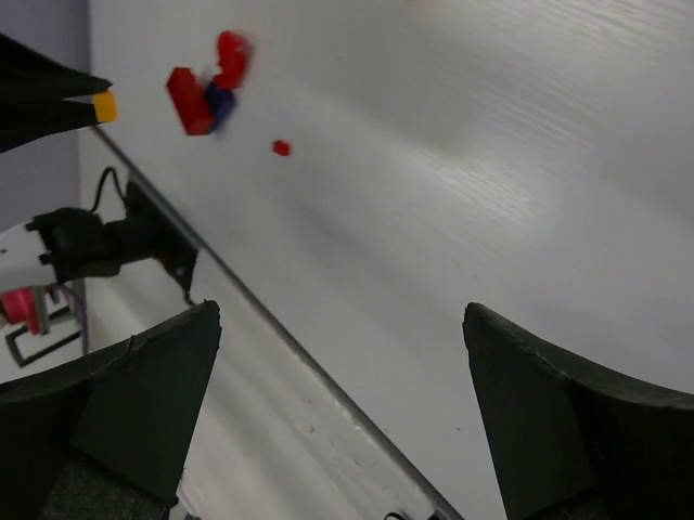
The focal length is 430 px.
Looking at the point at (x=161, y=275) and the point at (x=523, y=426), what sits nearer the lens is the point at (x=523, y=426).
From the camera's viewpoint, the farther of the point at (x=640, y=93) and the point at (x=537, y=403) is the point at (x=640, y=93).
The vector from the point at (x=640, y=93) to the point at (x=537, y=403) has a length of 199 mm.
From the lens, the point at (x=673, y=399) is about 67 mm away.
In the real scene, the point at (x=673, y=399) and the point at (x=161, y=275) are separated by 715 mm, point to point.
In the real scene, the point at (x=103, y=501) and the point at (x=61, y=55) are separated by 790 mm, point to point.
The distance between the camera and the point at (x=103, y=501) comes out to 82 mm.
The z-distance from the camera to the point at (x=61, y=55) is 654 mm.
